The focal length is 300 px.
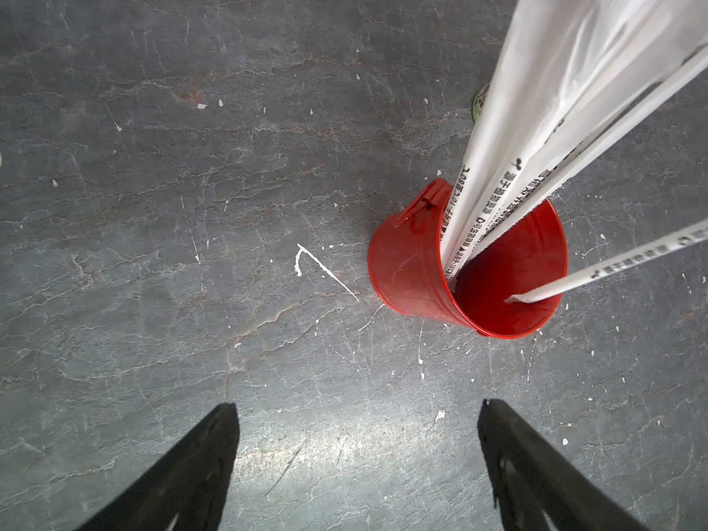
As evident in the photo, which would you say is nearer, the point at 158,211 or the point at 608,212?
the point at 158,211

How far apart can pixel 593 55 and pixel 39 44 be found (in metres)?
0.325

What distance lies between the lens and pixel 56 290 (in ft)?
0.667

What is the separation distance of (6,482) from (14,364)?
2.61 inches

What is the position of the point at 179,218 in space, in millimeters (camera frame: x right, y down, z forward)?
(-131, -33, 226)

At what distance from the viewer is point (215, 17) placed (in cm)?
23.9

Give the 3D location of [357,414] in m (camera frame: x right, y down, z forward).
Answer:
(0.003, 0.118, 0.258)

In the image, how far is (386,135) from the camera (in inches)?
10.97

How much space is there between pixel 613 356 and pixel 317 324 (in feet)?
1.170

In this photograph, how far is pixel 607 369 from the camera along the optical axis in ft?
1.137

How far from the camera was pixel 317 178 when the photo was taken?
0.845 feet

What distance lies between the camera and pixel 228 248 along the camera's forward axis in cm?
23.5

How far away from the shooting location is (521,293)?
20.2cm

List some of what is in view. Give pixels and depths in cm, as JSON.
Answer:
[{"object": "red can", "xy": [409, 271], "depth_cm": 19.6}]

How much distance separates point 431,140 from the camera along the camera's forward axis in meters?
0.293

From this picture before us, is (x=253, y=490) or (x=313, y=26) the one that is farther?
(x=313, y=26)

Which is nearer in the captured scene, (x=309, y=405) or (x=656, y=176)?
(x=309, y=405)

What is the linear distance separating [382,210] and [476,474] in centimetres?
25.0
